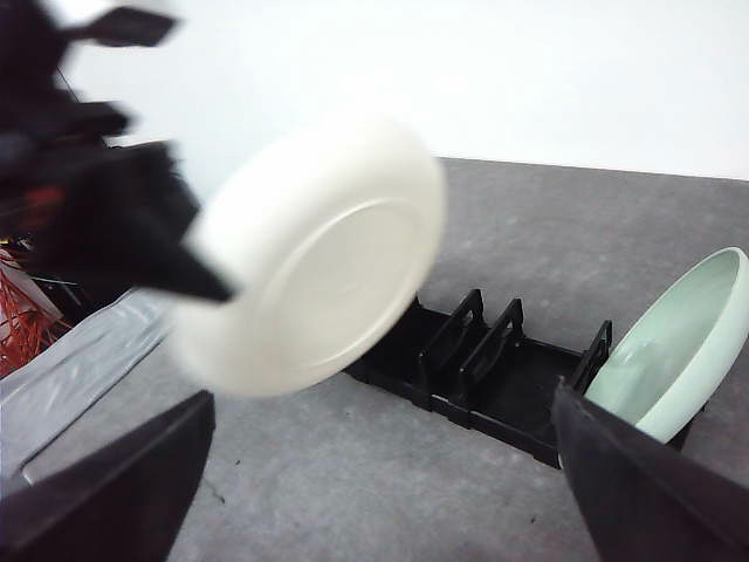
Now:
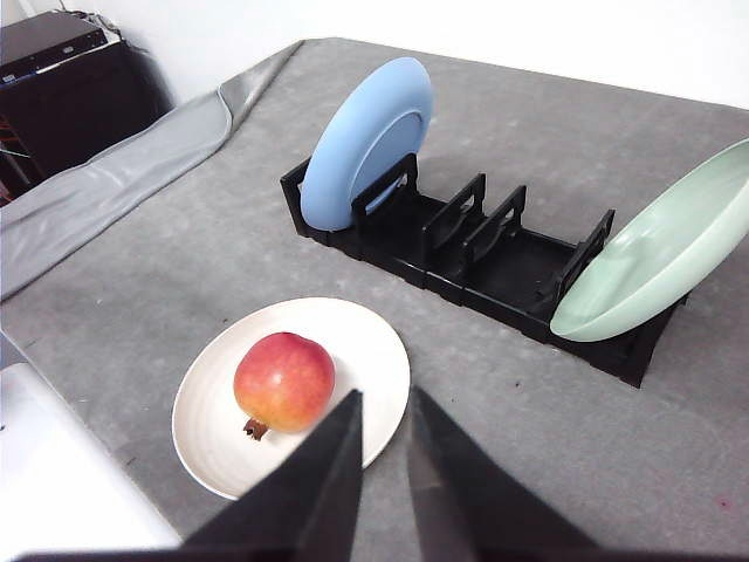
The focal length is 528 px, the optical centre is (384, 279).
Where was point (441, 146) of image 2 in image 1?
[443, 251]
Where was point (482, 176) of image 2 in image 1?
[477, 291]
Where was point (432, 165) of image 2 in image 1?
[435, 273]
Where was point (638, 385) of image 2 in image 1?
hidden
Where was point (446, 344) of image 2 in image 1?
[457, 476]
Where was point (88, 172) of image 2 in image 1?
[117, 311]
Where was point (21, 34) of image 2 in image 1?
hidden
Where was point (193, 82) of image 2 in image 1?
hidden
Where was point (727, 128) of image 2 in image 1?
[731, 203]
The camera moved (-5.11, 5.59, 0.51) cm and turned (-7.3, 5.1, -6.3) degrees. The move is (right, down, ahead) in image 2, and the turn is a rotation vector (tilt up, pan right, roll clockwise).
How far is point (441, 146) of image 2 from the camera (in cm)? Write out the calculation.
Same point in image 1: (443, 251)
Lens distortion: small
Corrected for the turn = (443, 251) rotated by (7.3, -5.1, 6.3) degrees = (403, 187)
Disparity in y = 187 − 146 = 41 px
Pixels from centre = 187 − 279 = -92 px
Depth = (focal length × move down − pixels from centre × move ahead) ÷ disparity = (528 × 5.59 − (-92) × 0.51) ÷ 41 = (2951.52 − (-46.92)) ÷ 41 = 2998.44 ÷ 41 = 73.1 cm
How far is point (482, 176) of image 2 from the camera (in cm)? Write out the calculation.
Same point in image 1: (477, 291)
Lens distortion: small
Corrected for the turn = (477, 291) rotated by (7.3, -5.1, 6.3) degrees = (431, 231)
Disparity in y = 231 − 176 = 55 px
Pixels from centre = 231 − 279 = -48 px
Depth = (focal length × move down − pixels from centre × move ahead) ÷ disparity = (528 × 5.59 − (-48) × 0.51) ÷ 55 = (2951.52 − (-24.48)) ÷ 55 = 2976 ÷ 55 = 54.1 cm
